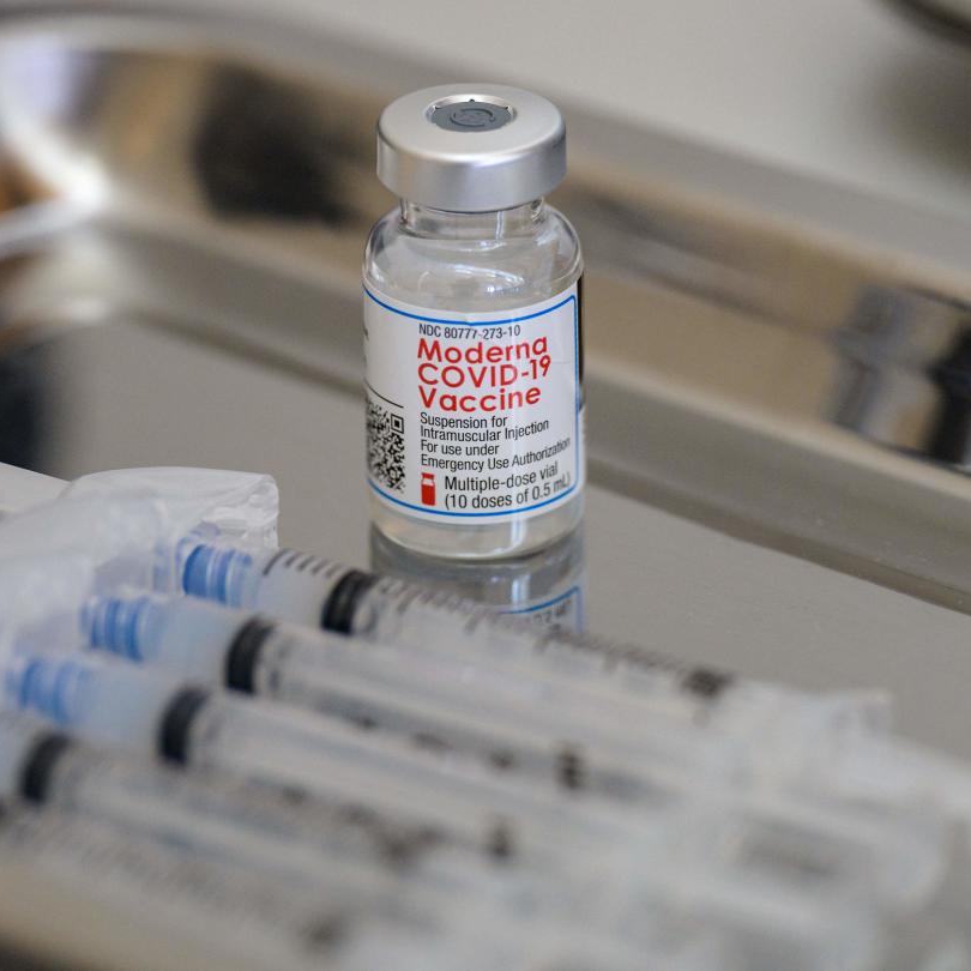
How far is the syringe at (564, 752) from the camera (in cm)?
47.1
